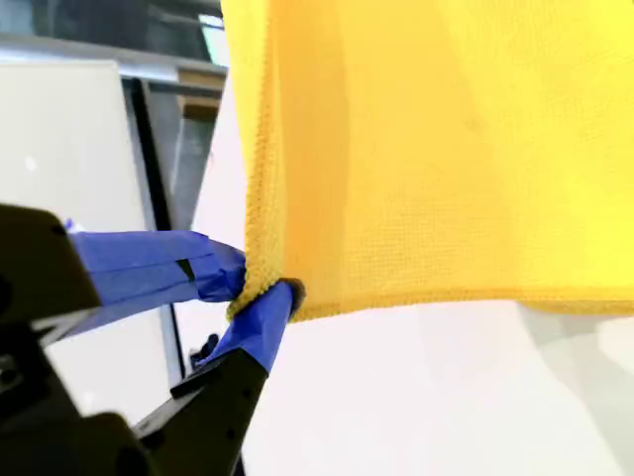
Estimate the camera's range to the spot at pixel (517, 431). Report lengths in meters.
roughly 0.209 meters
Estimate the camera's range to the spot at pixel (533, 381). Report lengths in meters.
roughly 0.204 meters
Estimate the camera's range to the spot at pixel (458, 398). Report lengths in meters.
roughly 0.237 meters
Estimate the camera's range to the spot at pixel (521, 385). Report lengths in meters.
roughly 0.209 meters
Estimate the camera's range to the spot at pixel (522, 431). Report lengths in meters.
roughly 0.207 meters
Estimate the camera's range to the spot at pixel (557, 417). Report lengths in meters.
roughly 0.194 meters
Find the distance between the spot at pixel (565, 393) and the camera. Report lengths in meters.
roughly 0.192 meters
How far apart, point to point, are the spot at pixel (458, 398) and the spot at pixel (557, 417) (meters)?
roughly 0.052 meters
